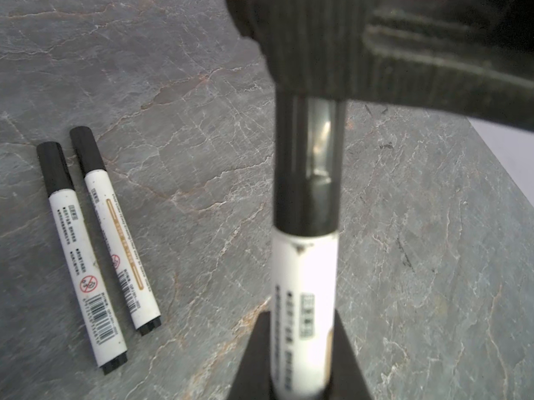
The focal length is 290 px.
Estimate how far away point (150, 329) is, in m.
0.17
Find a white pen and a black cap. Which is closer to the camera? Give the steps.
White pen: pixel (109, 346), depth ≈ 15.6 cm
Black cap: pixel (49, 149), depth ≈ 18.7 cm
Compare the depths: 15.6 < 18.7
Closer to the camera: white pen
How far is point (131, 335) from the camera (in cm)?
17.3
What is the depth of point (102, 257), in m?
0.18
